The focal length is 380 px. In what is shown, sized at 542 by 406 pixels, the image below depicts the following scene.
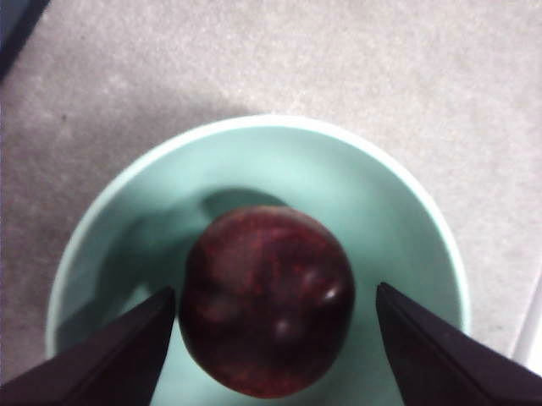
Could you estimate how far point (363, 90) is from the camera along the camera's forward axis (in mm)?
182

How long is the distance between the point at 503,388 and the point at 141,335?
80 mm

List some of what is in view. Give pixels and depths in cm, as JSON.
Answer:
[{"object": "plum", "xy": [267, 314], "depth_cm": 10.4}]

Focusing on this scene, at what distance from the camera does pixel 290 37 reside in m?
0.178

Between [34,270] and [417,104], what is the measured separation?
0.182 metres

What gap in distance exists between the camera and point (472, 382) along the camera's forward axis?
72 millimetres

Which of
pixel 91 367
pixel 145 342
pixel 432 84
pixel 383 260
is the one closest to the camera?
pixel 91 367

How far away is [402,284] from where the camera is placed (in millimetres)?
137

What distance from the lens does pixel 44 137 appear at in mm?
158

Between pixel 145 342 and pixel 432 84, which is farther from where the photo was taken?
pixel 432 84

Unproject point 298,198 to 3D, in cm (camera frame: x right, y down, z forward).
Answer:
(0.9, -0.2, 15.7)

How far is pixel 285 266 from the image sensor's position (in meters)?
0.108

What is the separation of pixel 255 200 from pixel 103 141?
0.068m

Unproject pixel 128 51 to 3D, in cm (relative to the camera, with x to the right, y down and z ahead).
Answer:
(-6.4, -6.5, 16.6)

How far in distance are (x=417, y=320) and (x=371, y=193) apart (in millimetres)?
49

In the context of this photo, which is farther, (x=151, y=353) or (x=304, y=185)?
(x=304, y=185)

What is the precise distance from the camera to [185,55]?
169mm

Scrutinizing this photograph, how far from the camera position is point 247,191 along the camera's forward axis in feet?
0.504
